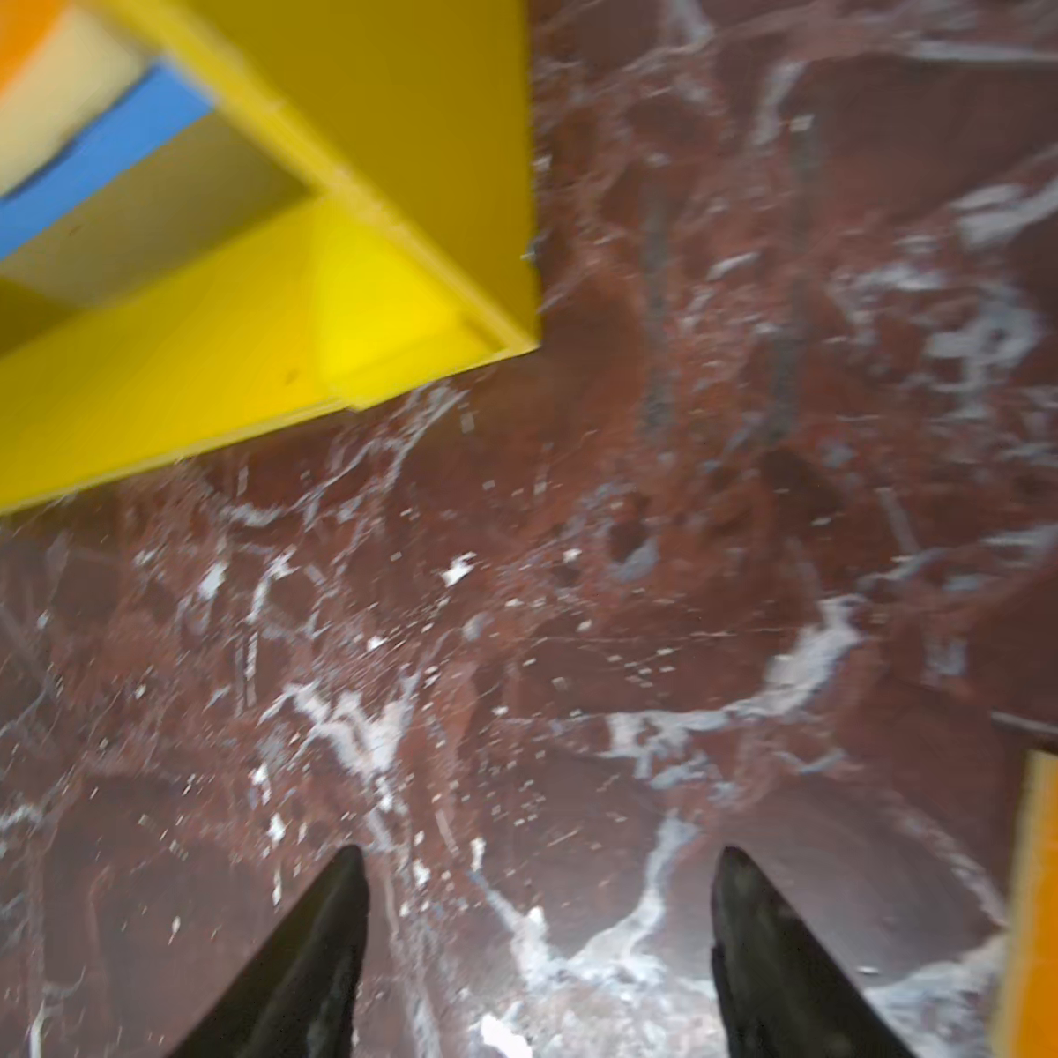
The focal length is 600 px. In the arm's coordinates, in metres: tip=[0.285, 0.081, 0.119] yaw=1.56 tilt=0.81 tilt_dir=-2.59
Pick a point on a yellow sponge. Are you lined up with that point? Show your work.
Yellow sponge: at (10, 71)
Going straight down, the gripper lands at: (696, 763)
Gap right in the picture ≈ -0.087 m
Gap up in the picture ≈ 0.139 m
Picture right, in the arm's axes = (cos(yaw), sin(yaw)) = (cos(1.56), sin(1.56)) = (0.011, 1.000)
Picture up, in the arm's axes = (-sin(yaw), cos(yaw)) = (-1.000, 0.011)
Move = gap right × picture right + gap up × picture up = -0.087 × (0.011, 1.000) + 0.139 × (-1.000, 0.011) = (-0.140, -0.085) m
New position = tip + move = (0.285, 0.081) + (-0.140, -0.085) = (0.145, -0.004) m
Length of the move = √((-0.140)² + (-0.085)²) = 0.164 m
Lined up (within 0.02 m)? 0.164 ≥ 0.02, so no
